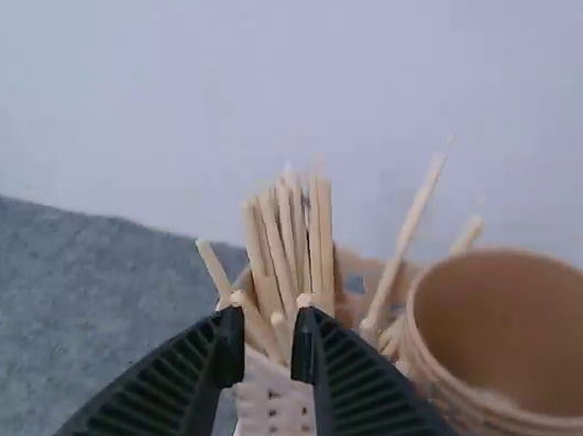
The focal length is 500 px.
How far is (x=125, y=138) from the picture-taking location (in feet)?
1.482

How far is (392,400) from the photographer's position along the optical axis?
0.305ft

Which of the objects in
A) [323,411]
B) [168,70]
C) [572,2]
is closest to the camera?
[323,411]

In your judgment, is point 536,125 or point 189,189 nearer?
point 536,125

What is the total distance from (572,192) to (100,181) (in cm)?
41.3

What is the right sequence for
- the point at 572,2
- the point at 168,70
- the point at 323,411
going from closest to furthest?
the point at 323,411 → the point at 572,2 → the point at 168,70

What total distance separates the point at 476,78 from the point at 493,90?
13mm

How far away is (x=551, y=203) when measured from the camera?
0.366 metres

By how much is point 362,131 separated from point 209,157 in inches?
5.62

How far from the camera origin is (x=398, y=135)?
364 mm

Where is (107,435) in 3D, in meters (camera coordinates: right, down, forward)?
(-0.030, 0.036, 0.081)

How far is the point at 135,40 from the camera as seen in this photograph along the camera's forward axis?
370mm

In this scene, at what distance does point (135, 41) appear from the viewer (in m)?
0.371

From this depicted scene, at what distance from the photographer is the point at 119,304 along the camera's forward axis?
1.308 ft

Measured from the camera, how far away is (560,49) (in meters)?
0.293

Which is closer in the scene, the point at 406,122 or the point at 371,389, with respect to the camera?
the point at 371,389

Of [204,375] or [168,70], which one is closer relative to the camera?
[204,375]

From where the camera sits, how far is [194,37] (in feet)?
1.171

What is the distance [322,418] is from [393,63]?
11.00 inches

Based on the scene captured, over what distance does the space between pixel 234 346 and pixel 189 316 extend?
0.944 ft

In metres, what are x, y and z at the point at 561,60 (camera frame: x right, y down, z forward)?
(0.155, -0.091, 0.297)

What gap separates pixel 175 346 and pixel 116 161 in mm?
405

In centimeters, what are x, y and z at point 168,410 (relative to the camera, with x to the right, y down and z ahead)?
(-2.2, 3.5, 8.9)
